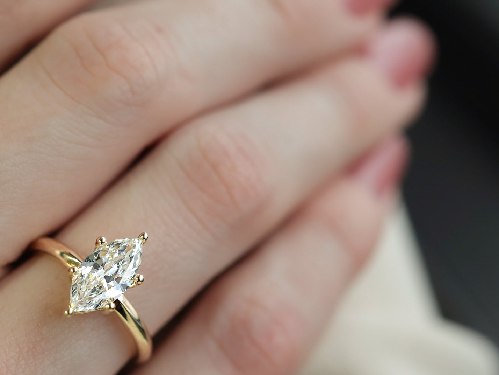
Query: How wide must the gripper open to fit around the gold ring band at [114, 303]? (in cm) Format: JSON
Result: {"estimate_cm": 1.7}
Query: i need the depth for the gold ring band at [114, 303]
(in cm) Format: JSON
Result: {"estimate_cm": 9.9}
